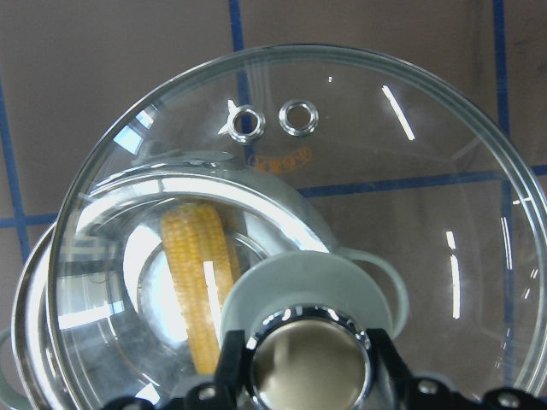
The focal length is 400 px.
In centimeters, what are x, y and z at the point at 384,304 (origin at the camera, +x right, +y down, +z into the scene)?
(4.4, 4.3, 16.4)

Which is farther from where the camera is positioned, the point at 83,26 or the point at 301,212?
the point at 83,26

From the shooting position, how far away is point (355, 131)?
34.5 centimetres

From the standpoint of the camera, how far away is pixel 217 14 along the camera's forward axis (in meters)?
0.373

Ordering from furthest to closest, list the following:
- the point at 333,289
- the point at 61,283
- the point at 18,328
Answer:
the point at 18,328 → the point at 61,283 → the point at 333,289

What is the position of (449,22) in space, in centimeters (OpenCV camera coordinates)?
(16.1, -16.9, 36.9)

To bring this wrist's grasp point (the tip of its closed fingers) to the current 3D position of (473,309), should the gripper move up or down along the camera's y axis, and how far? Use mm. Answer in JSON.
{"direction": "down", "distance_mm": 41}

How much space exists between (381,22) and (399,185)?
6.12 inches

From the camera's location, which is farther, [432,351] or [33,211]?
[33,211]

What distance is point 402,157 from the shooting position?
37.5cm

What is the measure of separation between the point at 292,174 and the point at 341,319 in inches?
9.63

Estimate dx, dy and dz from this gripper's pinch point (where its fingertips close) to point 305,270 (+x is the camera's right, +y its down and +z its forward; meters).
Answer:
(0.000, -0.032, 0.004)

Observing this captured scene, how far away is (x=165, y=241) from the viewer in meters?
0.240

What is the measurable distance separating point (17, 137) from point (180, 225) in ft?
0.859

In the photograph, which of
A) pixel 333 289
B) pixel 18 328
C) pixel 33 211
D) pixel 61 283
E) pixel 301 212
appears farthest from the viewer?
pixel 33 211

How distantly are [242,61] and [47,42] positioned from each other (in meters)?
0.290

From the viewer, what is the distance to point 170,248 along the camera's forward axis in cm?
24.3

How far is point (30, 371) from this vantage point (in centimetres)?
31.3

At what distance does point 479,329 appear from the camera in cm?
37.2

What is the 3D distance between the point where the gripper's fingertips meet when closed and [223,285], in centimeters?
10.2

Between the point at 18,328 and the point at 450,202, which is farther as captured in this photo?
the point at 450,202

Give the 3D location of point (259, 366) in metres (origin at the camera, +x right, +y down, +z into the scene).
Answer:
(-0.007, 0.058, 0.139)

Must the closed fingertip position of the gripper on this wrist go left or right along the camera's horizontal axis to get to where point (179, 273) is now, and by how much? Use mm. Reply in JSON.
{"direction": "left", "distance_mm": 72}

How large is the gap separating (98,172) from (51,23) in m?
0.276

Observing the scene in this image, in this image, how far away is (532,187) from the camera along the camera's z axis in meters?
0.199

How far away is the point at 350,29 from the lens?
1.221 ft

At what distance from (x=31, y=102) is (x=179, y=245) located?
26.2 cm
